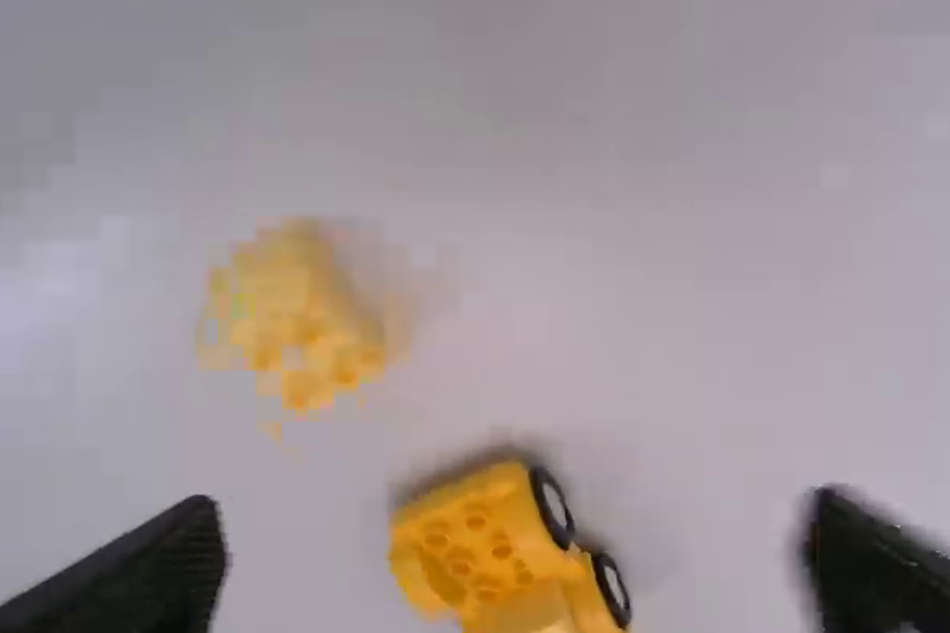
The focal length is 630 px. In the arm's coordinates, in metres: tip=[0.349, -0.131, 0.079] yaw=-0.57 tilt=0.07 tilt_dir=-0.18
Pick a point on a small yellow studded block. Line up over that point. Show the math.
Small yellow studded block: at (285, 316)
Where the gripper would land: (480, 267)
Gap right in the picture ≈ -0.055 m
Gap up in the picture ≈ -0.008 m
Picture right, in the arm's axes = (cos(yaw), sin(yaw)) = (cos(-0.57), sin(-0.57)) = (0.842, -0.540)
Picture up, in the arm's axes = (-sin(yaw), cos(yaw)) = (0.540, 0.842)
Move = gap right × picture right + gap up × picture up = -0.055 × (0.842, -0.540) + (-0.008) × (0.540, 0.842) = (-0.051, 0.023) m
Target = tip + move = (0.349, -0.131) + (-0.051, 0.023) = (0.298, -0.108) m
Distance to move = √((-0.051)² + 0.023²) = 0.056 m
Already lined up (within 0.02 m)? 0.056 ≥ 0.02, so no
